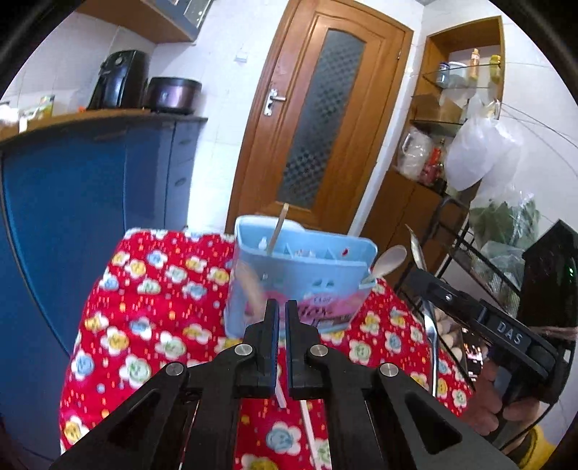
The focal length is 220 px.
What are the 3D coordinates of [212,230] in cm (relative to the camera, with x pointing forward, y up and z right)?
(156.1, 12.9, -52.0)

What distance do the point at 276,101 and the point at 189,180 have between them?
0.740m

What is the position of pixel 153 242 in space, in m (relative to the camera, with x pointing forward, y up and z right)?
(0.381, 0.011, -0.255)

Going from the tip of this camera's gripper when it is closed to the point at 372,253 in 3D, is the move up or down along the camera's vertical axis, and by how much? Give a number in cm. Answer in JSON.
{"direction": "up", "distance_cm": 2.7}

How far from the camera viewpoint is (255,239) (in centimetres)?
26.6

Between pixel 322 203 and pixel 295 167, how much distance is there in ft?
1.010

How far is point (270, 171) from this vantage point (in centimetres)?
137.1

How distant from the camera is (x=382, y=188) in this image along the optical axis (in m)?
1.281

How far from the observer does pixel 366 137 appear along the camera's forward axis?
4.124 ft

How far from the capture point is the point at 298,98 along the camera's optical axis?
1.134m

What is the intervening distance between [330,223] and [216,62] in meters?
1.350

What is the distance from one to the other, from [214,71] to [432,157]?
1342mm

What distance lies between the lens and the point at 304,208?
59.91 inches

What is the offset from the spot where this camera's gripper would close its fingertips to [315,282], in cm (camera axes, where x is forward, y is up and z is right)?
(11.1, -0.4, 3.4)

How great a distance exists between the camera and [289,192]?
145.7 cm

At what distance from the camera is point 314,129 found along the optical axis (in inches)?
49.00

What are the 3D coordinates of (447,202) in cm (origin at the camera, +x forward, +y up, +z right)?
(44.9, 11.5, 41.1)

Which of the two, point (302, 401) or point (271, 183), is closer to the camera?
point (302, 401)

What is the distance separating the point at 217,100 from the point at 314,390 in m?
1.475

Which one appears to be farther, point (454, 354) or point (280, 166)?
point (280, 166)

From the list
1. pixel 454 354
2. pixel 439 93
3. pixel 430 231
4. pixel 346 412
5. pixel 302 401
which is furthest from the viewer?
pixel 439 93

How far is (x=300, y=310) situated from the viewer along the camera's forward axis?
25.8 cm

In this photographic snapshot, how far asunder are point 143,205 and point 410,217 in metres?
1.218

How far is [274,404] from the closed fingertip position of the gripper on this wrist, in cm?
15.4

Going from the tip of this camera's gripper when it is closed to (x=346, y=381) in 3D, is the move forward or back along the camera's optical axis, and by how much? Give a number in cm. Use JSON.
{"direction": "back", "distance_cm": 7.1}

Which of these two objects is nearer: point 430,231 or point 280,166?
point 430,231

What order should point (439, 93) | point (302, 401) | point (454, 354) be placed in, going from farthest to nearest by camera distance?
point (439, 93), point (454, 354), point (302, 401)
